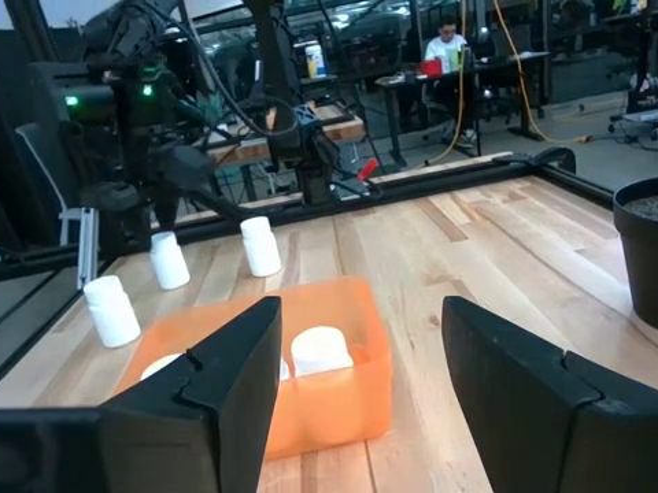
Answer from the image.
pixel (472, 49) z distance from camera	357.9 cm
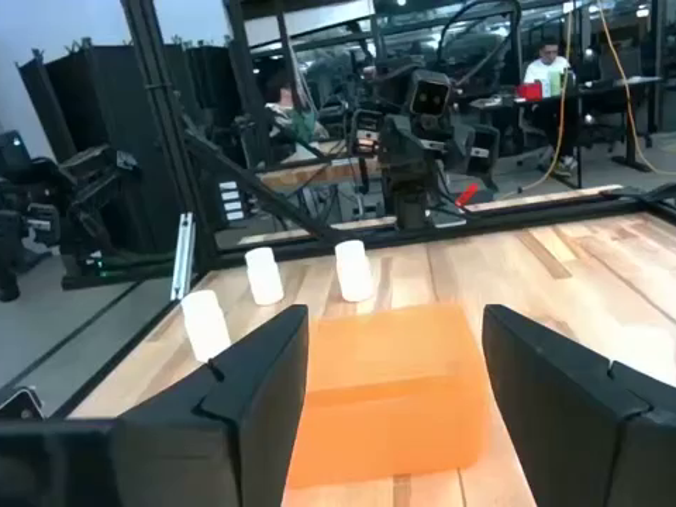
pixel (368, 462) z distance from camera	29.9 cm
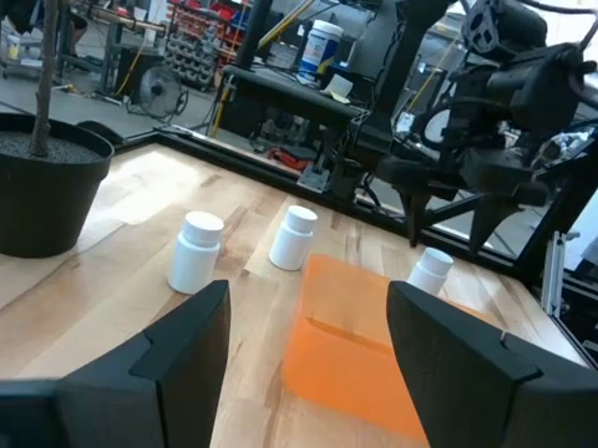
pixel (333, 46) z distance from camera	149.5 cm
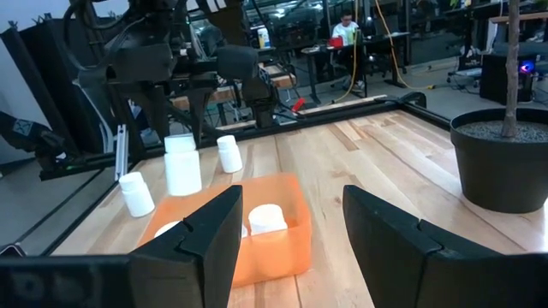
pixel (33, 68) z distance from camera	331.8 cm
